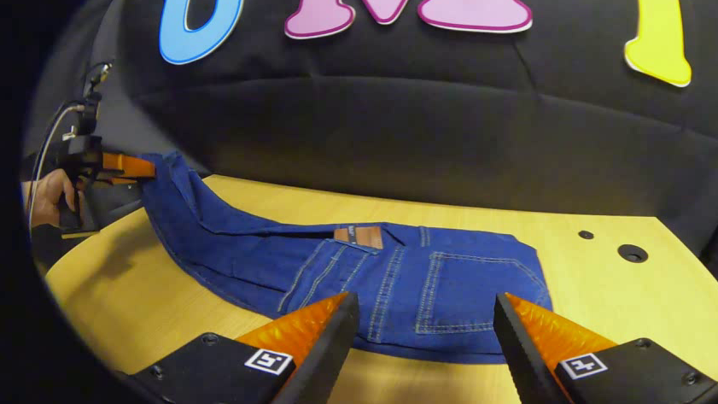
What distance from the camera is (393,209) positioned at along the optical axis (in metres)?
0.492

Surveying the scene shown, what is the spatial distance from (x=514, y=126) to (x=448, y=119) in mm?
100

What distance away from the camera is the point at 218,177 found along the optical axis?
700mm

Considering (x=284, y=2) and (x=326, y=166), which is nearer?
(x=284, y=2)

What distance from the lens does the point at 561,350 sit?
0.223ft

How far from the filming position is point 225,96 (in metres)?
0.479

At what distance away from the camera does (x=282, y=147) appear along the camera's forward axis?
0.523 m

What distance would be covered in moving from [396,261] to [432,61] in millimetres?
301

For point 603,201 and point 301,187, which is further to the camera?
point 301,187

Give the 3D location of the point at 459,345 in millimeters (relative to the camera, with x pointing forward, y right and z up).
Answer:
(197, 78, -145)

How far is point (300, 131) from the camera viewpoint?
0.480 metres

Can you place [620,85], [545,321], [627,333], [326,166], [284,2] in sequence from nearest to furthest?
[545,321] < [627,333] < [620,85] < [284,2] < [326,166]

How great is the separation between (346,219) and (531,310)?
15.17 inches

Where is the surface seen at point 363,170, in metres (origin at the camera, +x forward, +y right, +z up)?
(0.491, 0.007, 0.064)

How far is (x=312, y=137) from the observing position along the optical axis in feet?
1.573

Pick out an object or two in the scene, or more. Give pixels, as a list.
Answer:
- pale wooden table (644, 312)

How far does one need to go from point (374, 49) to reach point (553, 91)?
0.266 m

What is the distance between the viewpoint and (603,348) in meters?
0.057
